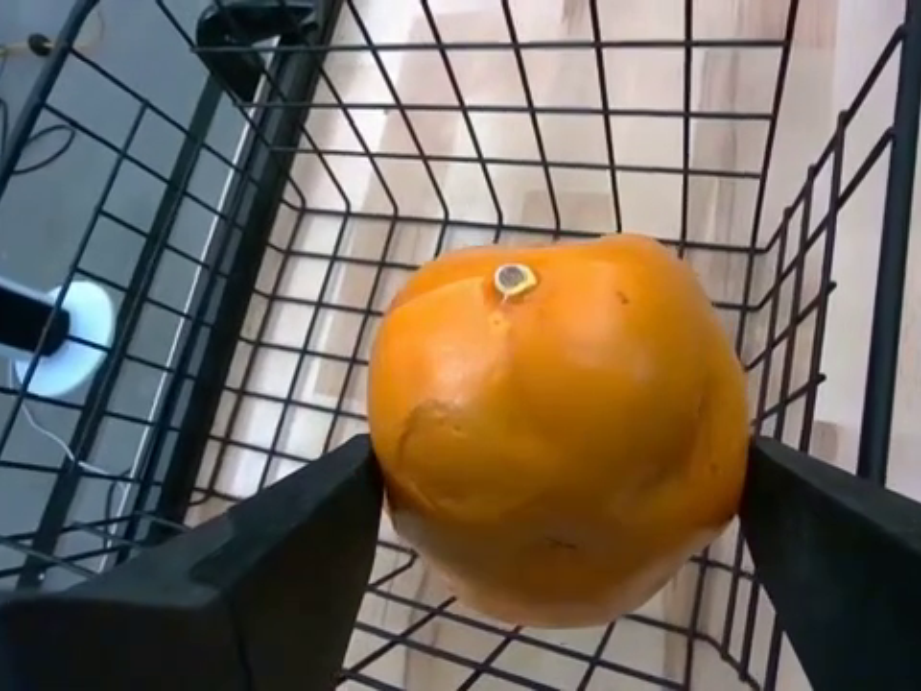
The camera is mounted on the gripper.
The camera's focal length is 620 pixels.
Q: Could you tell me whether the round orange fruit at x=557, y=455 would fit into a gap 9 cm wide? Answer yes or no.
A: yes
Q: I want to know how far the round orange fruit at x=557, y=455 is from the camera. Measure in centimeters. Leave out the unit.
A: 8.2
